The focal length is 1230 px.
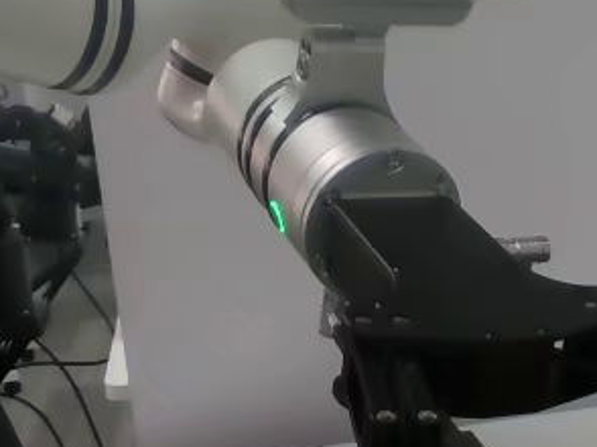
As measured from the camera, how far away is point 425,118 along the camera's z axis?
2.674 ft

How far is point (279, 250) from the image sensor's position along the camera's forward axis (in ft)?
2.716

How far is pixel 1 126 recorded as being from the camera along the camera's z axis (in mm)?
1679

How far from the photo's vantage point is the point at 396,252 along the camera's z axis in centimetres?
39.0

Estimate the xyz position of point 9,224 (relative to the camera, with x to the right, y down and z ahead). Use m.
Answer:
(-0.339, 0.002, 1.501)

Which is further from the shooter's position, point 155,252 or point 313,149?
point 155,252

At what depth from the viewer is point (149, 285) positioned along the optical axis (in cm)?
83.3

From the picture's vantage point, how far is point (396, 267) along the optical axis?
379 mm

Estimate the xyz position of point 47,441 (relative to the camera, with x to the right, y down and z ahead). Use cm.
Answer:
(-39.4, 34.7, 199.7)

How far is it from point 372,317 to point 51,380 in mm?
1697

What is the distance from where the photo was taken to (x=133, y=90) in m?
0.807

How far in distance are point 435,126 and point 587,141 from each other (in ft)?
0.344

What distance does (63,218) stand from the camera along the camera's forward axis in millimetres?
1733

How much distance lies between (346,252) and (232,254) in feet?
1.389

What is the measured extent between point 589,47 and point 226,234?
27.2cm

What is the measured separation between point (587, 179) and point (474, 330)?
507mm

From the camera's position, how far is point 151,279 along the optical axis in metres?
0.833

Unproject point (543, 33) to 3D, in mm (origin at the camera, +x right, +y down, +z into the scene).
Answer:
(162, -126, 807)

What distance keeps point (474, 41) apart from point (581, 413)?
261 millimetres
